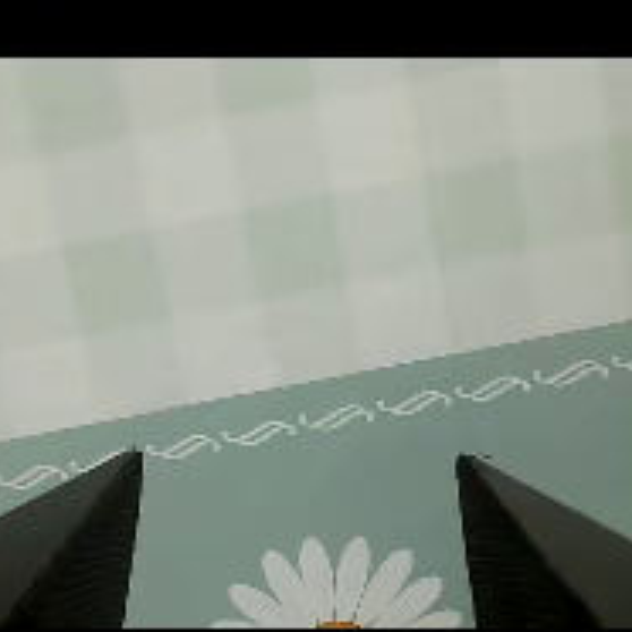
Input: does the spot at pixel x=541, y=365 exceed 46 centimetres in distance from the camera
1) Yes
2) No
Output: 2
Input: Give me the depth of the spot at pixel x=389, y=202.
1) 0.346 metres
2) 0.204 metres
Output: 1
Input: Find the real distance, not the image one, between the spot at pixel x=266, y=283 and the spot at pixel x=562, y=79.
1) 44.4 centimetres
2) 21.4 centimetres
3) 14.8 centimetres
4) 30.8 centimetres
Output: 3
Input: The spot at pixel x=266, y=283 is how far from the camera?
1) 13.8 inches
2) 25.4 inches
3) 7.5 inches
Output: 1
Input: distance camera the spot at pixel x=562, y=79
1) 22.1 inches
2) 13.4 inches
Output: 2
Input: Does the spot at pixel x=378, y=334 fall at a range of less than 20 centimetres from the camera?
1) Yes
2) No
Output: 2
